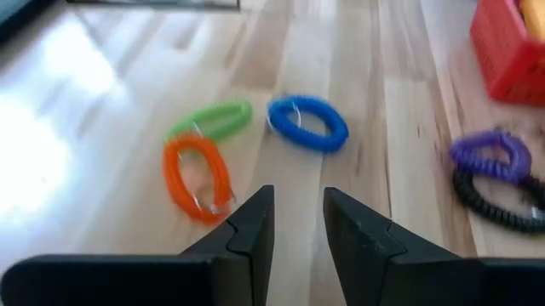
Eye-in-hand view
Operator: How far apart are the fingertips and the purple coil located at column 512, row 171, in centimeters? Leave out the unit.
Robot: 13.5
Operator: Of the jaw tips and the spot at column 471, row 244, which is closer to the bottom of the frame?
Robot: the spot at column 471, row 244
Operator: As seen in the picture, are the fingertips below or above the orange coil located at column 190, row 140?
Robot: below
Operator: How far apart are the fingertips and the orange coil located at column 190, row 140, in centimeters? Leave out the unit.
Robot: 10.1
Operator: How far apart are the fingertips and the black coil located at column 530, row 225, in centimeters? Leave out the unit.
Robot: 13.8
